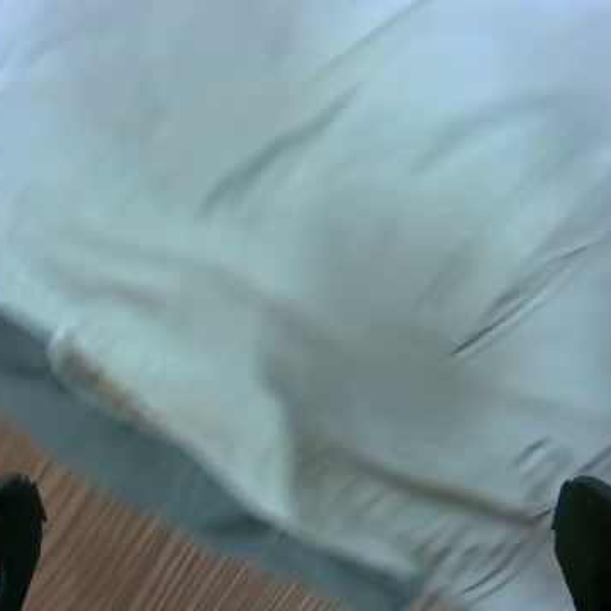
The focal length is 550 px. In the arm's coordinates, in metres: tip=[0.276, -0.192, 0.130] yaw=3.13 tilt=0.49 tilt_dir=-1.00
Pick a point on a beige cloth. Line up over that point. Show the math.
Beige cloth: pixel (421, 238)
Where the gripper would land: (369, 410)
Gap right in the image ≈ 0.015 m
Gap up in the image ≈ 0.052 m
Image right, in the arm's axes = (cos(yaw), sin(yaw)) = (cos(3.13), sin(3.13)) = (-1.000, 0.012)
Image up, in the arm's axes = (-sin(yaw), cos(yaw)) = (-0.012, -1.000)
Move = gap right × image right + gap up × image up = 0.015 × (-1.000, 0.012) + 0.052 × (-0.012, -1.000) = (-0.016, -0.052) m
New position = tip + move = (0.276, -0.192) + (-0.016, -0.052) = (0.260, -0.244) m
Distance to move = √((-0.016)² + (-0.052)²) = 0.054 m
Lined up before the move (within 0.02 m)? 0.054 ≥ 0.02, so no
